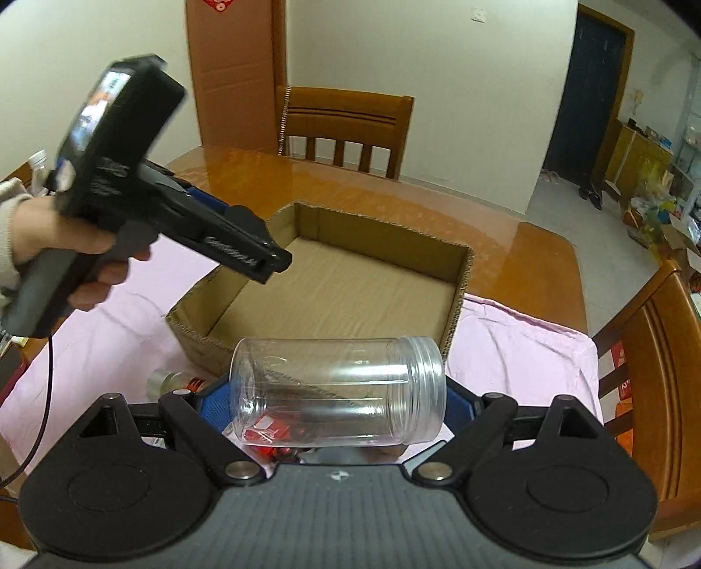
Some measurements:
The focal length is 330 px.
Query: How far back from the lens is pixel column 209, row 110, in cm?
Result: 143.7 centimeters
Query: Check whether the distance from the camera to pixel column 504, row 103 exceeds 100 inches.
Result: No
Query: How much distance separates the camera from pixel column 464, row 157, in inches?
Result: 72.3 inches
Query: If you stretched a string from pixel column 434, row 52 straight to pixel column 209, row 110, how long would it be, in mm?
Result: 1316 millimeters
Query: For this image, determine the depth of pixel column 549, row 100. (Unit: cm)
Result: 131.0 centimeters
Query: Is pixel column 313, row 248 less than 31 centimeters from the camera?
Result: No
